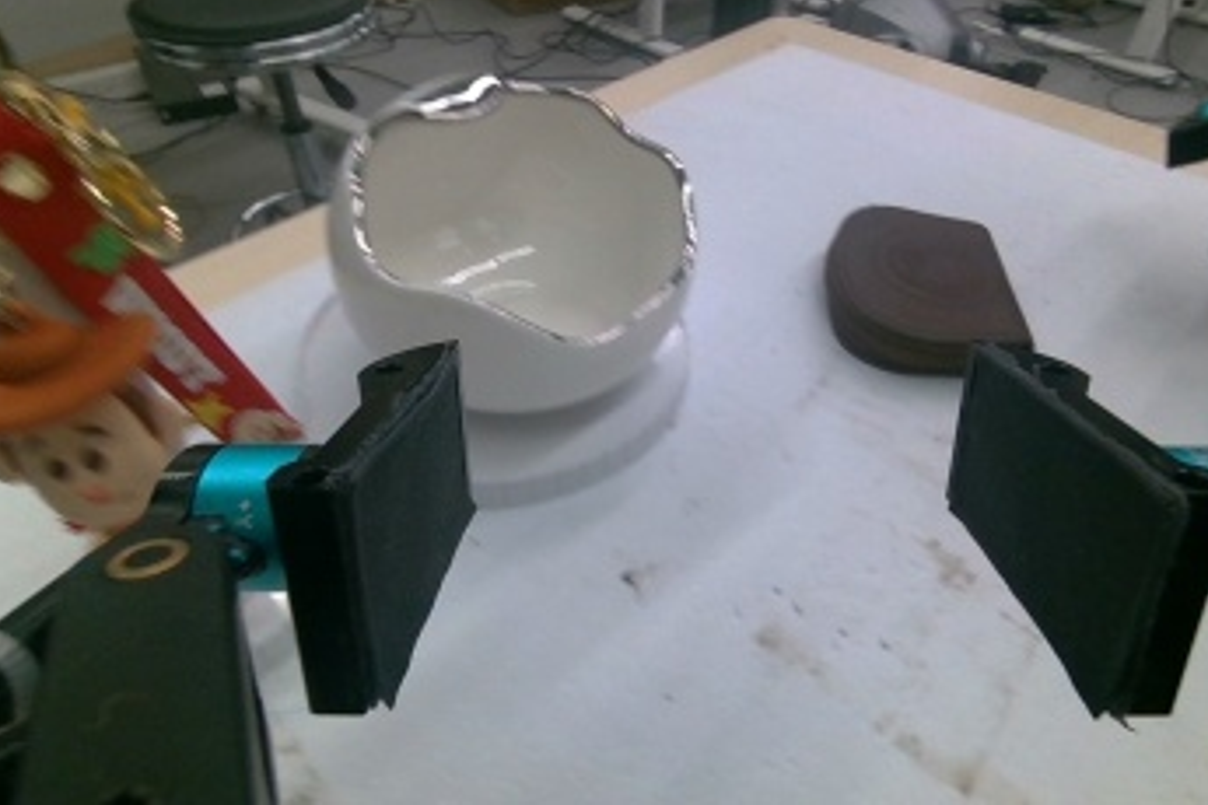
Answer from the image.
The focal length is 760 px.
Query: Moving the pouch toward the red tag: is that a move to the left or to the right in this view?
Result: left
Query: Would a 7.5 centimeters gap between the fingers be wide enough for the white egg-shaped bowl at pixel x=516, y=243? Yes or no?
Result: no
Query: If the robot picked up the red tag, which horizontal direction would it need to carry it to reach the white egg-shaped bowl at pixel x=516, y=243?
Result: right
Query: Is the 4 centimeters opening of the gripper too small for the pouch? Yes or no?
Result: yes
